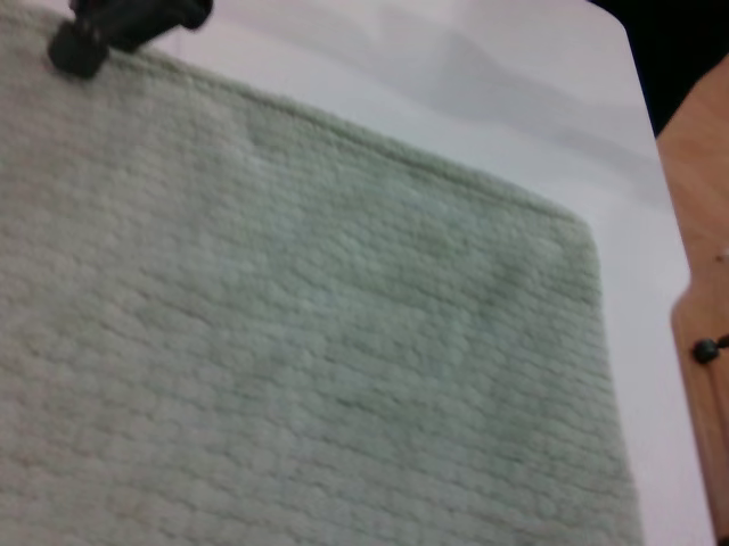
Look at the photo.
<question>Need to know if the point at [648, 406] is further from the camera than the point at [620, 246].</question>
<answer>no</answer>
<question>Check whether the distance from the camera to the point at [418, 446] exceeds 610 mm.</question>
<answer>no</answer>
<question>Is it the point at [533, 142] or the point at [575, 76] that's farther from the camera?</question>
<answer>the point at [575, 76]</answer>
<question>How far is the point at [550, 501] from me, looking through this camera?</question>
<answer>~271 mm</answer>
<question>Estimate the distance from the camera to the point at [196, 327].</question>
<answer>~263 mm</answer>
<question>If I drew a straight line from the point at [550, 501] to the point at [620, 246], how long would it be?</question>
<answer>~199 mm</answer>
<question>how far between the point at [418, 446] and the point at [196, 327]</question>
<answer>~96 mm</answer>
